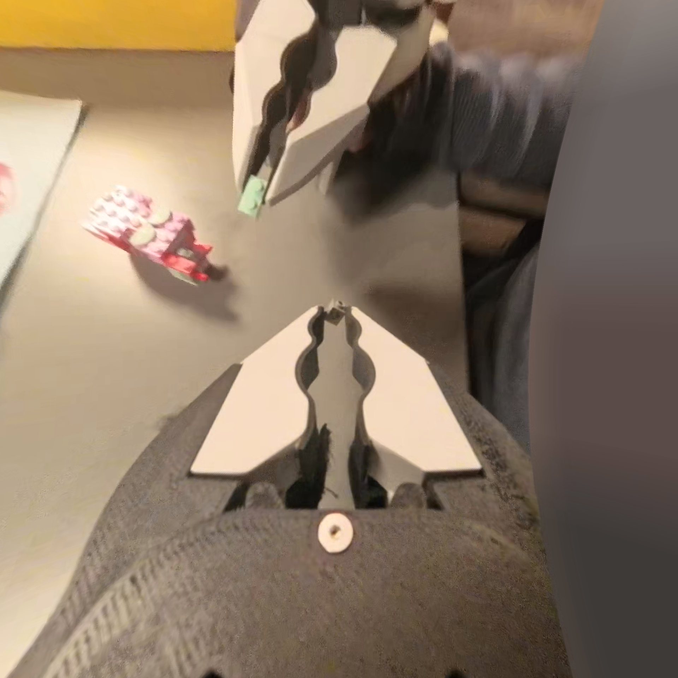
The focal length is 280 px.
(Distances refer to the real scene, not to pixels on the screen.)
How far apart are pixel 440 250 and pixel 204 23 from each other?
0.279m

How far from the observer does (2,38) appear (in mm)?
228

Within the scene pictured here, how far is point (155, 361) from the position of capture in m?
0.180

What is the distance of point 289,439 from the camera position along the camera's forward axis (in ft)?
0.231

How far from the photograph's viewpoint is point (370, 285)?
21.8 cm

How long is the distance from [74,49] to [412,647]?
16.83 inches

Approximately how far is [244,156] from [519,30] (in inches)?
93.78

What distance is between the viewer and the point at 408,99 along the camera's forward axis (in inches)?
7.99

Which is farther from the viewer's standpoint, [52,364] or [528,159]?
[528,159]

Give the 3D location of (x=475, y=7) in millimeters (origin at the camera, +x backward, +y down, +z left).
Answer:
(-1558, -1815, -747)

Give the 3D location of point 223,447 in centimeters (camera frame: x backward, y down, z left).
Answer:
(-6.9, 2.6, 2.8)

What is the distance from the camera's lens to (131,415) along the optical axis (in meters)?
0.169

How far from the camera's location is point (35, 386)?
166mm

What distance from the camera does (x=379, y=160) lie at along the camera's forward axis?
0.836 feet

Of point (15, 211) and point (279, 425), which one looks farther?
point (15, 211)

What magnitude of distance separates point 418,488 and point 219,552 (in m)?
0.039

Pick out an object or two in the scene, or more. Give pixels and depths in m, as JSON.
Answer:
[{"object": "green brick", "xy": [251, 200], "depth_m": 0.120}, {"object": "grey table", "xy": [110, 367], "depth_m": 0.175}]

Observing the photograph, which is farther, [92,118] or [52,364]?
[92,118]
